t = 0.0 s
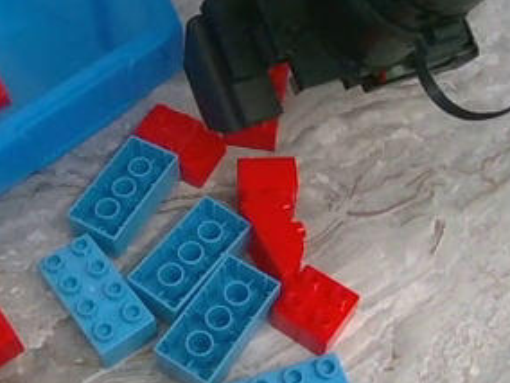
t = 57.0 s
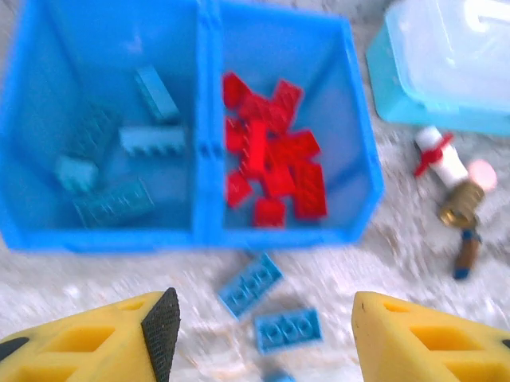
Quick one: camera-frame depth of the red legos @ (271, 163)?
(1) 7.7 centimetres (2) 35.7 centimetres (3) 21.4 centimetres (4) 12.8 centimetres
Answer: 2
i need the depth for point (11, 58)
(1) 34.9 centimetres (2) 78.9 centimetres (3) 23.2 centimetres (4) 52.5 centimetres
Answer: 3
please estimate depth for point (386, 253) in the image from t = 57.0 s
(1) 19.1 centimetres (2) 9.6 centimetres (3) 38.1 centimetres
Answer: 3
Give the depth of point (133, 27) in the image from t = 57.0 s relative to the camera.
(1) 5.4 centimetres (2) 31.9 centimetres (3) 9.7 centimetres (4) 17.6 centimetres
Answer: 2
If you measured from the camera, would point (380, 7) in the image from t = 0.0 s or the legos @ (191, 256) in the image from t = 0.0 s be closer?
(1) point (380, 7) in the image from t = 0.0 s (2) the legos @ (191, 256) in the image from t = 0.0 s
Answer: 1
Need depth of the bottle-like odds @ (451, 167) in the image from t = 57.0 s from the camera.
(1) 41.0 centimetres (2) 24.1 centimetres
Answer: 1
